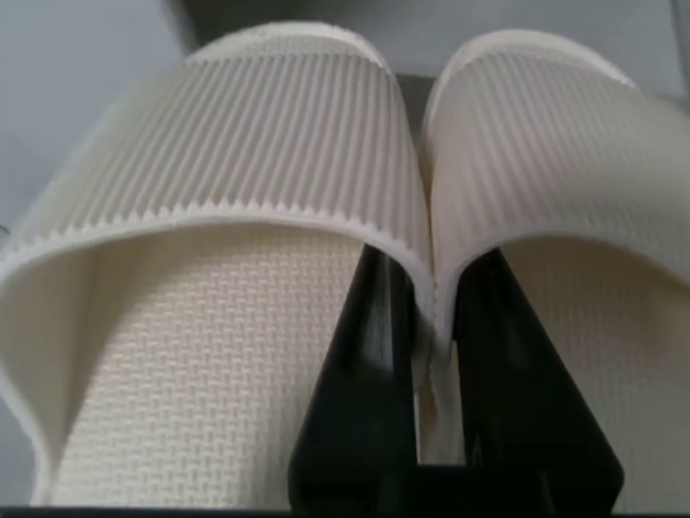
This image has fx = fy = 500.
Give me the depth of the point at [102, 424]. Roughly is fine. 13 cm.
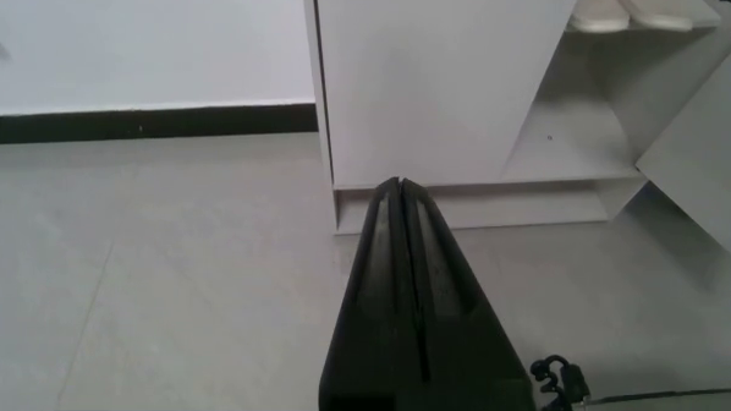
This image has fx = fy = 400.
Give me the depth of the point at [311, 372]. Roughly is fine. 62 cm.
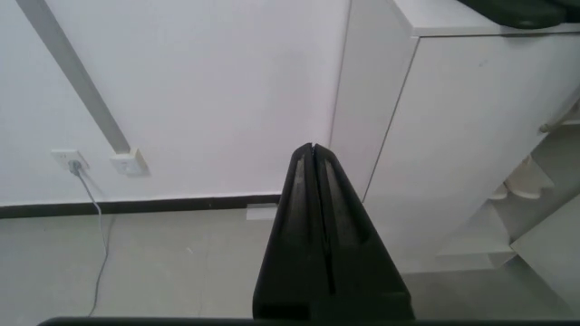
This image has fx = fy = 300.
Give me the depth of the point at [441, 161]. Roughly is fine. 52 cm.
